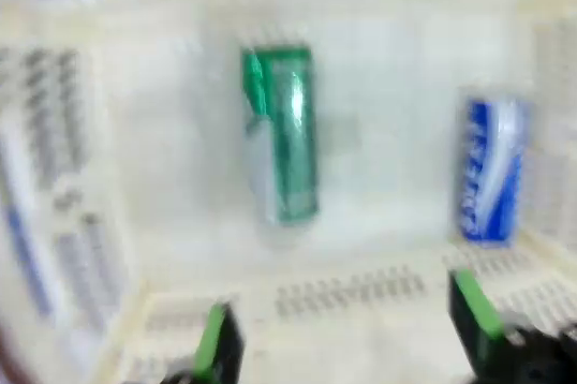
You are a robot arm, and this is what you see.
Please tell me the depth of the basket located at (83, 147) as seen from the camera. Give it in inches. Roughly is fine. 9 in.
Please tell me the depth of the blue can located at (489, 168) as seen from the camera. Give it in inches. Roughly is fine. 12 in.
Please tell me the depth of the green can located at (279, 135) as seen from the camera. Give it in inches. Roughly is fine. 10 in.
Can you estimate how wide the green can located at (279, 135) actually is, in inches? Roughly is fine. 2 in.
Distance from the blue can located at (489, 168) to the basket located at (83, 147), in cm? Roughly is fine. 31 cm.
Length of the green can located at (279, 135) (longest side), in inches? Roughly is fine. 5 in.
